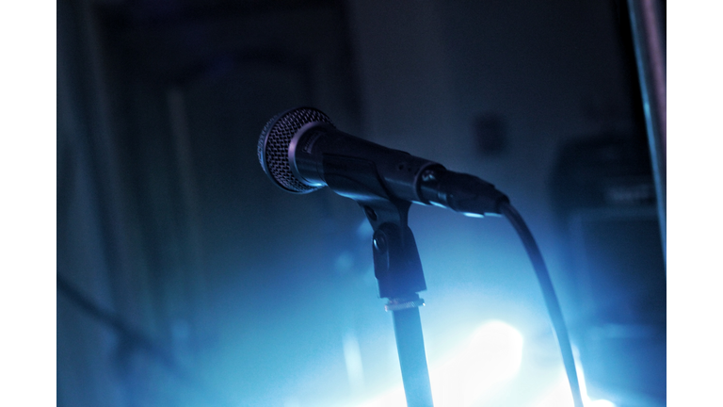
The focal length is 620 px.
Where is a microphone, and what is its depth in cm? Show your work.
Pixel: (362, 168)
Edge pixels: (259, 139), (507, 202)
Apparent size = sqrt((507 - 259)^2 + (202 - 139)^2) = 256 px
True size ≈ 14.9 cm
Distance = focal length * true size / apparent size = 620 * 14.9 / 256 = 36.1 cm
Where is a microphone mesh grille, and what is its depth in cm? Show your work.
Pixel: (281, 145)
Edge pixels: (276, 182), (296, 108)
Apparent size = sqrt((296 - 276)^2 + (182 - 108)^2) = 77 px
True size ≈ 4.9 cm
Distance = focal length * true size / apparent size = 620 * 4.9 / 77 = 39.5 cm
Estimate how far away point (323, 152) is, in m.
0.37
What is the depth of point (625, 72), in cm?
52.1
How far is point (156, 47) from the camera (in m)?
0.54
